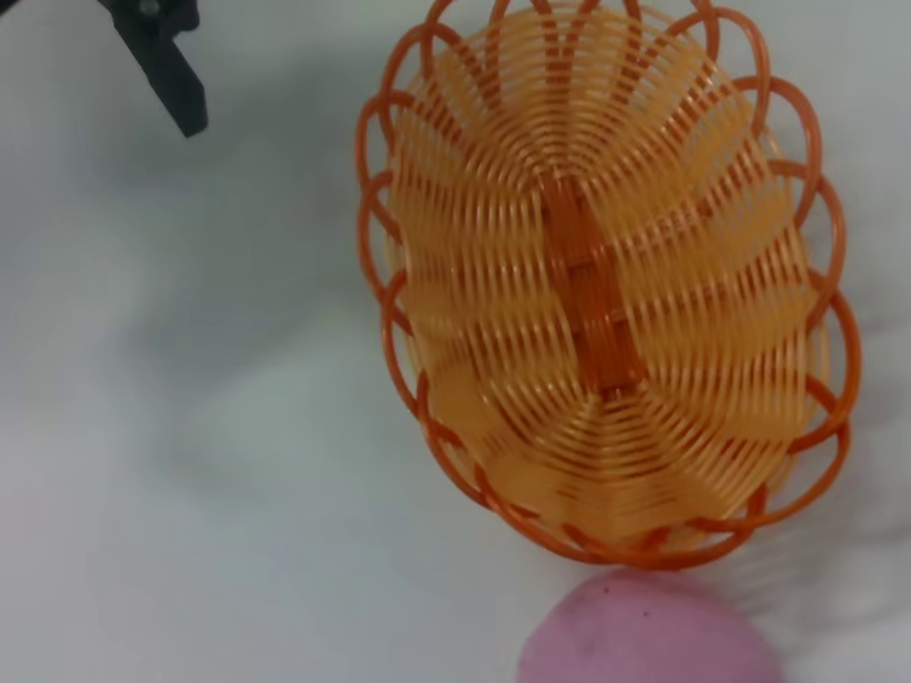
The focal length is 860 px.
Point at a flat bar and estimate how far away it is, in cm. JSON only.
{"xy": [591, 285], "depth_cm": 25.9}
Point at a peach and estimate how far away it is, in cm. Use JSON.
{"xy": [648, 632], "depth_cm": 18.8}
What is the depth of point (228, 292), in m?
0.279
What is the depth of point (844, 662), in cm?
22.3
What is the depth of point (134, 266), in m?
0.286
